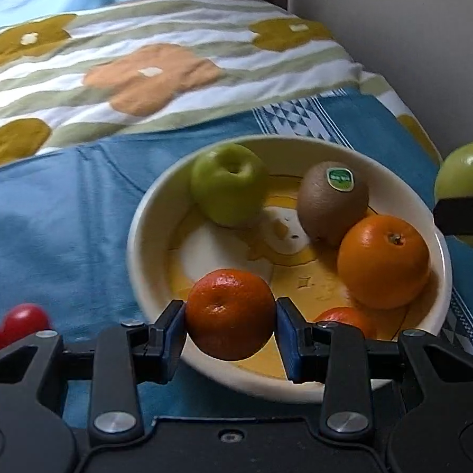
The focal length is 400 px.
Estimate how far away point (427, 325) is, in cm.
20.0
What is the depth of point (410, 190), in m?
0.27
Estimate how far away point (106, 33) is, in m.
0.94
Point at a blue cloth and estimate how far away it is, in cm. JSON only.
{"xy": [0, 217], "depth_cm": 28.4}
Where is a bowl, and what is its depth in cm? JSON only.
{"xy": [154, 217], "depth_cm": 25.3}
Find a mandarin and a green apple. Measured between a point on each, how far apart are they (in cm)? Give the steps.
Mandarin: pixel (231, 313), depth ~ 13.3 cm
Green apple: pixel (231, 183), depth ~ 24.6 cm
Offset in the image plane ~ 5.5 cm
Depth offset = 24.6 - 13.3 = 11.3 cm
Distance = sqrt(offset in the image plane**2 + depth offset**2) = sqrt(5.5**2 + 11.3**2) = 12.6 cm
